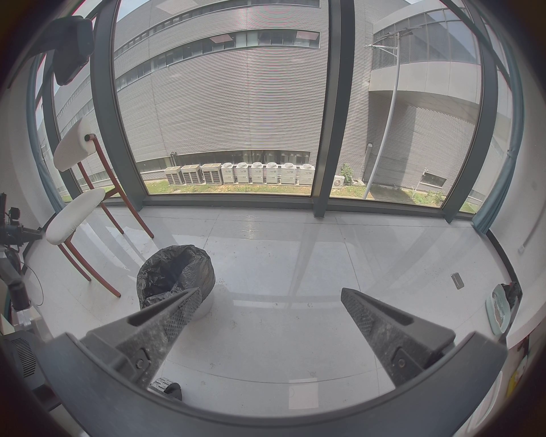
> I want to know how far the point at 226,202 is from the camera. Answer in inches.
42.3 inches
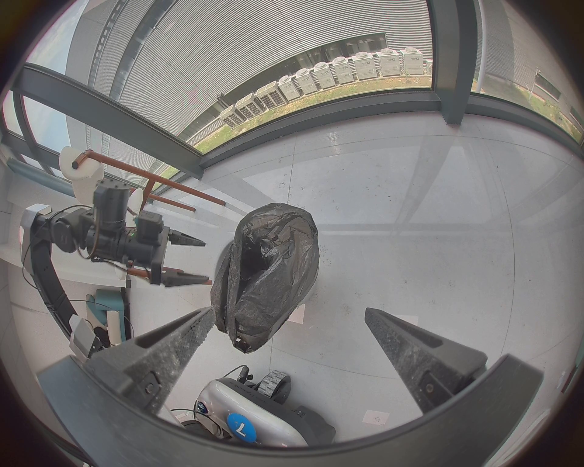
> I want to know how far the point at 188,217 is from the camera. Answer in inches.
40.4 inches
